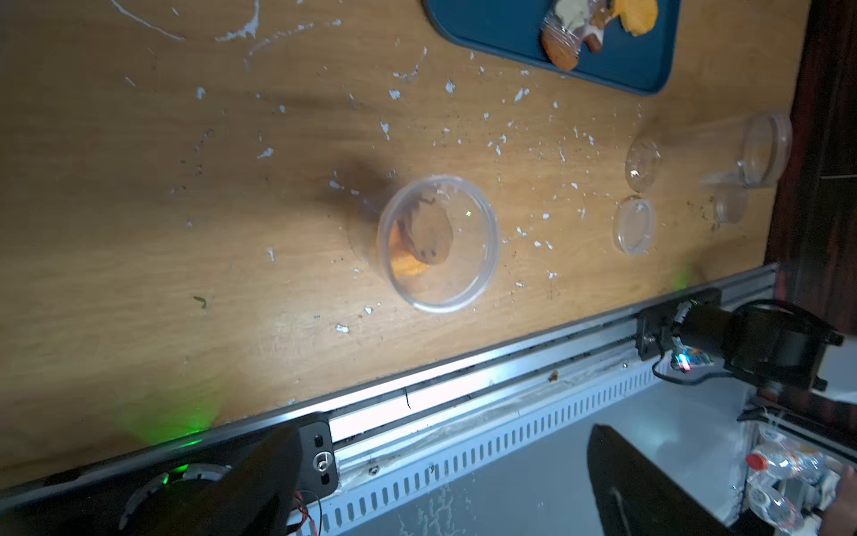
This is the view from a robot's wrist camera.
Query: Compute the distance between the fingertips and the dark blue rectangular tray at (x=492, y=27). (Unit: cm)
Result: 30.2 cm
